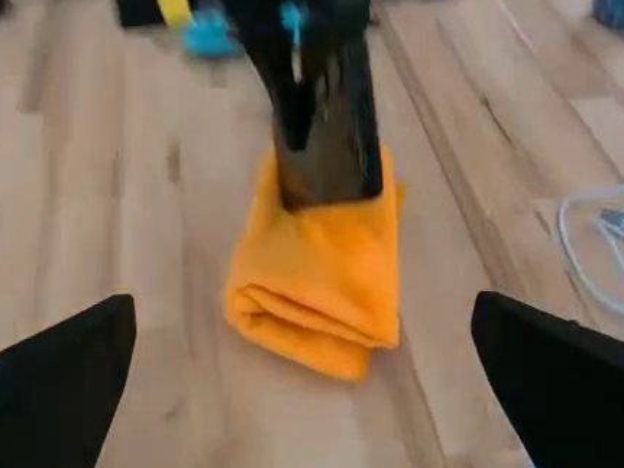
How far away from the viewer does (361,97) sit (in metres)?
0.254

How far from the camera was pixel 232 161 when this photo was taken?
0.365 metres

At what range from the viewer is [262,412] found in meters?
0.263

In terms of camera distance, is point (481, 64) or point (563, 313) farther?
point (481, 64)

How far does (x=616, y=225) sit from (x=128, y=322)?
38.8 cm

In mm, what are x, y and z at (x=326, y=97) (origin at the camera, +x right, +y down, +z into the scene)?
(7, -76, 263)

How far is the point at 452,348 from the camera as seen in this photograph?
30.2 centimetres

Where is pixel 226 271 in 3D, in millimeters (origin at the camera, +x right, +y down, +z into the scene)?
(-58, 25, 310)

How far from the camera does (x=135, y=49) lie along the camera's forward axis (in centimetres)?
42.7

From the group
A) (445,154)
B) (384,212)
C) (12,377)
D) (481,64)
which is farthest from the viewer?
(481,64)

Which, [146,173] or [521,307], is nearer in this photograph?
[521,307]

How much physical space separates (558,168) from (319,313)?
260 millimetres

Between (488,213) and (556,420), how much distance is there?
30.2cm

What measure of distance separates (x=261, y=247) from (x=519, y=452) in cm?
18.8

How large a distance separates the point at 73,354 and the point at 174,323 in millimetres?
221

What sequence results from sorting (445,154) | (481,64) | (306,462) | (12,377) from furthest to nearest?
(481,64), (445,154), (306,462), (12,377)

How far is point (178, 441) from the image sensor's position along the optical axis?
0.812ft

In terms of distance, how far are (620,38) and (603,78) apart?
8.4 cm

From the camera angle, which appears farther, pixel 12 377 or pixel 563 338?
pixel 563 338

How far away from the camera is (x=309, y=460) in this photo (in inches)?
9.95

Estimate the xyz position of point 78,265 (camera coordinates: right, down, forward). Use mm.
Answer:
(-156, 21, 297)

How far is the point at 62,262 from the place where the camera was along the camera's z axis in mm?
296

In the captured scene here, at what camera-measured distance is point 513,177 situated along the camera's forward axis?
0.393 metres
